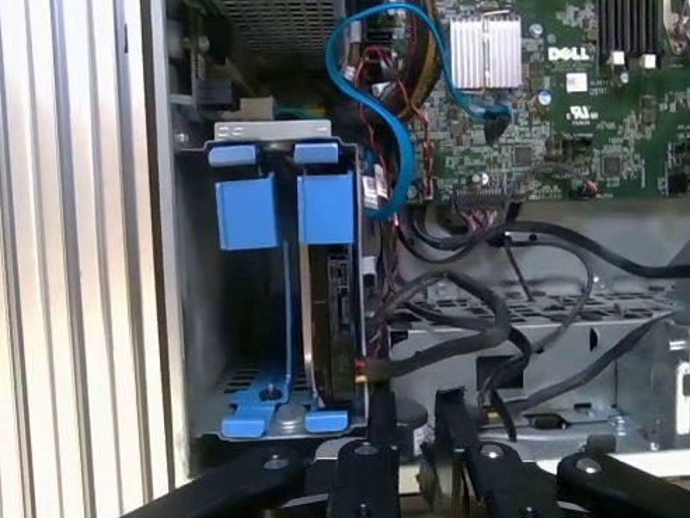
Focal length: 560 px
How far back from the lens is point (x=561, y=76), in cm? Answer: 34.2 cm.
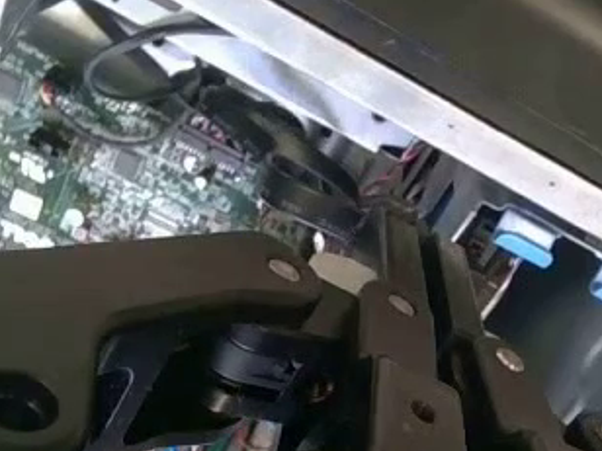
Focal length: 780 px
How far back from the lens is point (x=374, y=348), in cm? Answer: 10.8 cm.
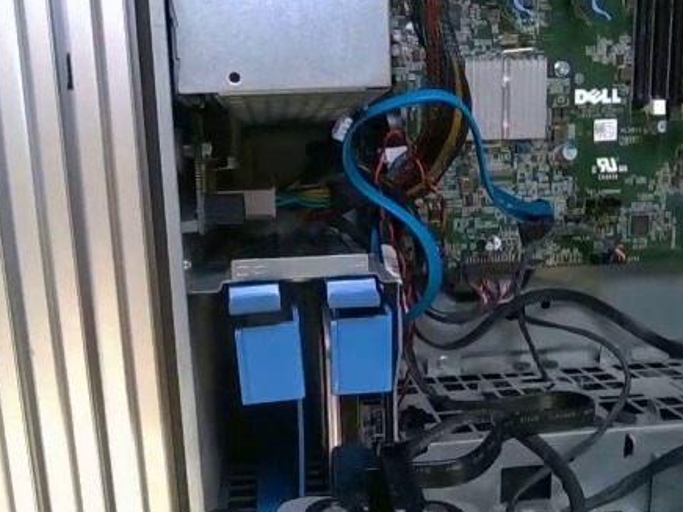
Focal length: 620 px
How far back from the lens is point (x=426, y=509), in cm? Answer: 10.8 cm.
